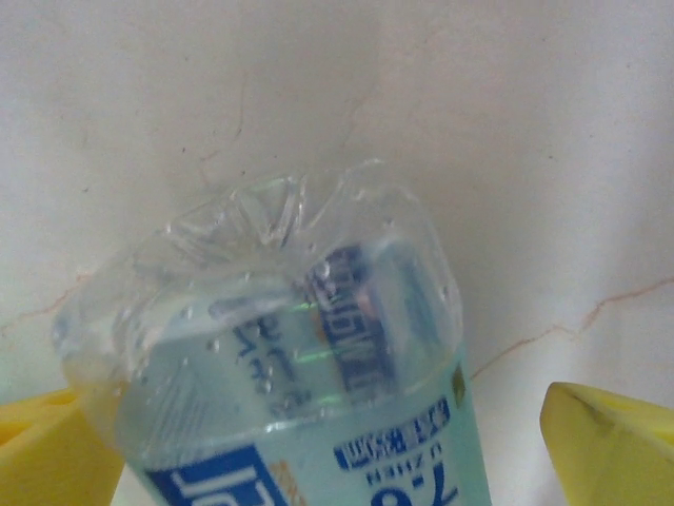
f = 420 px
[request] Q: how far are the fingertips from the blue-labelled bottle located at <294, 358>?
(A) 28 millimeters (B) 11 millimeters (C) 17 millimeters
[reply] (A) 28 millimeters
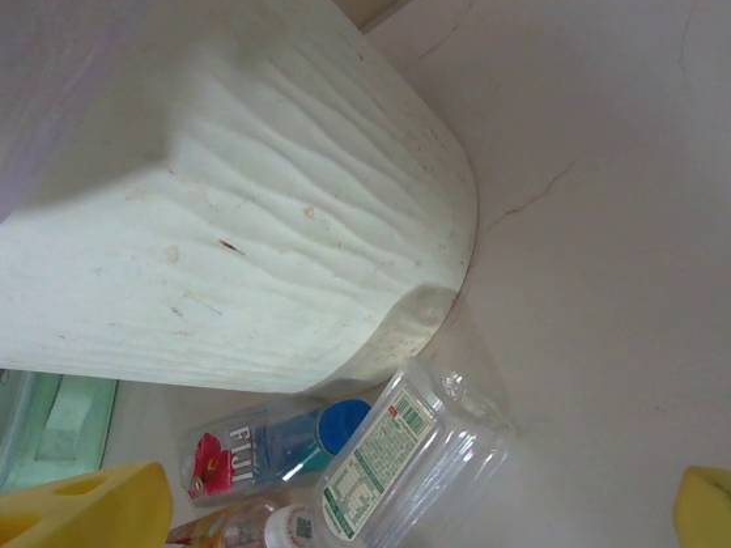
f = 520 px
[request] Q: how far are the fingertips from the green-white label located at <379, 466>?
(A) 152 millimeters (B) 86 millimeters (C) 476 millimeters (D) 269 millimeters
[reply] (A) 152 millimeters
